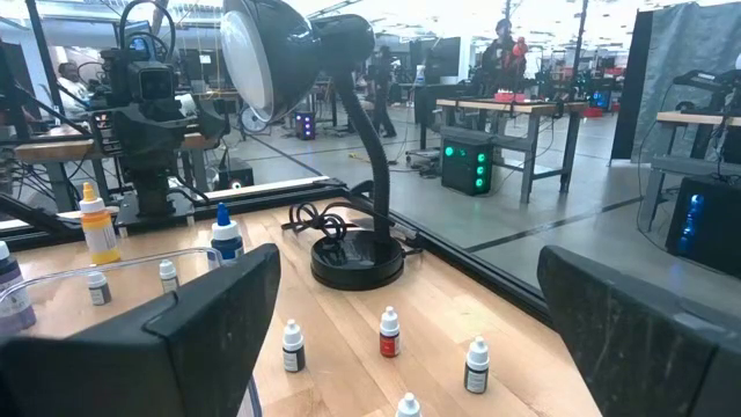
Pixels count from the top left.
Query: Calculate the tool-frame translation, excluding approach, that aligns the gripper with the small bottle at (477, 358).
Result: Right by 3.0 inches; down by 6.6 inches.
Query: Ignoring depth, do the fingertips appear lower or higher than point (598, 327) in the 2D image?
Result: Higher.
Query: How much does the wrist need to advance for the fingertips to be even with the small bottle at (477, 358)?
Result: Approximately 5.8 inches.
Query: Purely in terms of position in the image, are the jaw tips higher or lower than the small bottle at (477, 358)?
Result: Higher.
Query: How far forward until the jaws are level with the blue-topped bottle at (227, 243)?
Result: Approximately 11.3 inches.
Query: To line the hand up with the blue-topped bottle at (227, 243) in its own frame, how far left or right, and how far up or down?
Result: Left by 6.8 inches; down by 5.1 inches.
